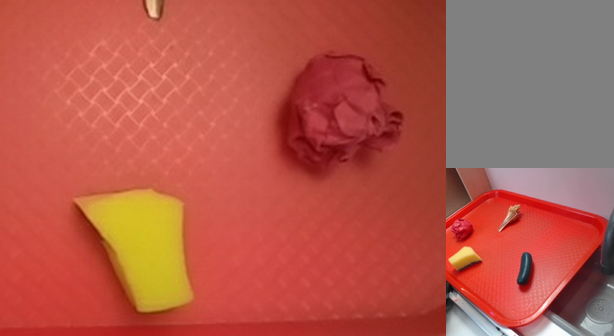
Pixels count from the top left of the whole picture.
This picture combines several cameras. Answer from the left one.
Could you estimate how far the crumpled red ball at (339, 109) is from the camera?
~269 millimetres.

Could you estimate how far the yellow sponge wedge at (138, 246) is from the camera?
~246 millimetres.

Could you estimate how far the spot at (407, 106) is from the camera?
~319 millimetres.

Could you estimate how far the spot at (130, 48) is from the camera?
~288 millimetres.

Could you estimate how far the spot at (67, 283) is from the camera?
~264 millimetres.

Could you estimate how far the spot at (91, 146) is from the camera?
~277 millimetres.

